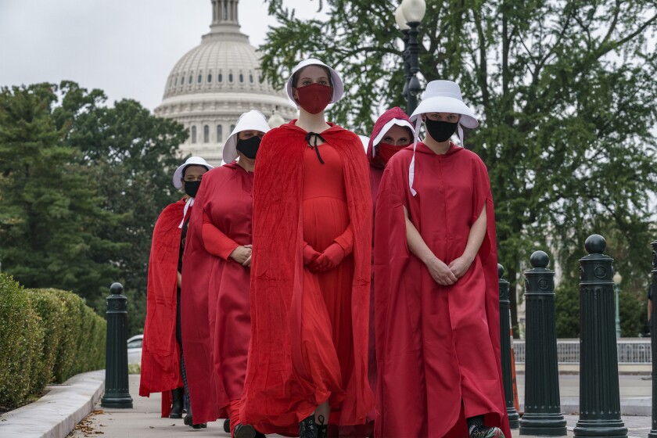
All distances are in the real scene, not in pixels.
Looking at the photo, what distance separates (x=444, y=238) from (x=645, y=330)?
53717 mm

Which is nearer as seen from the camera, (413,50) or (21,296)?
(21,296)

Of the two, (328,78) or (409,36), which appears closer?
(328,78)

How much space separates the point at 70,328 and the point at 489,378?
863 cm

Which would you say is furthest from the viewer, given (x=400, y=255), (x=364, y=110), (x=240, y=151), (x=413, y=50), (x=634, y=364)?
(x=364, y=110)

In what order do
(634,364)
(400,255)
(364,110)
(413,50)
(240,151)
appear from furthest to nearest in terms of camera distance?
1. (364,110)
2. (634,364)
3. (413,50)
4. (240,151)
5. (400,255)

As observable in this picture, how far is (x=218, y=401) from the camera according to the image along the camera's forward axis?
7.66 metres

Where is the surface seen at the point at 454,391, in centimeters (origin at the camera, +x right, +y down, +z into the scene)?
(60, 82, 645)

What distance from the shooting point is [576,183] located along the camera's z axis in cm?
3153

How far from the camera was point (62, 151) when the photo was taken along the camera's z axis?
4841 centimetres

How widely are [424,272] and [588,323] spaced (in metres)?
1.64

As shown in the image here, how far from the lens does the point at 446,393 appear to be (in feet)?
21.2

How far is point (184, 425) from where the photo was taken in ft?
34.1

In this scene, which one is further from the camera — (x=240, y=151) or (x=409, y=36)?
(x=409, y=36)

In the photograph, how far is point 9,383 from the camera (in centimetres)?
924

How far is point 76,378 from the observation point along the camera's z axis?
1497 cm

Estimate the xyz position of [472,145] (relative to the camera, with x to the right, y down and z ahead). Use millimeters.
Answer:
(3507, -1787, 32969)

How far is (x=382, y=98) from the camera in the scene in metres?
33.0

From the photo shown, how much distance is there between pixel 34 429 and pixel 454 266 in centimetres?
246

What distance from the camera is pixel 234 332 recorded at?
7793 mm

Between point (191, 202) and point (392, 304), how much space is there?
14.5 feet

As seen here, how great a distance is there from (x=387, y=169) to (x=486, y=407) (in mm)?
1357

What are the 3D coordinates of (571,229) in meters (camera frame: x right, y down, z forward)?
(6.03, 0.26, 33.50)
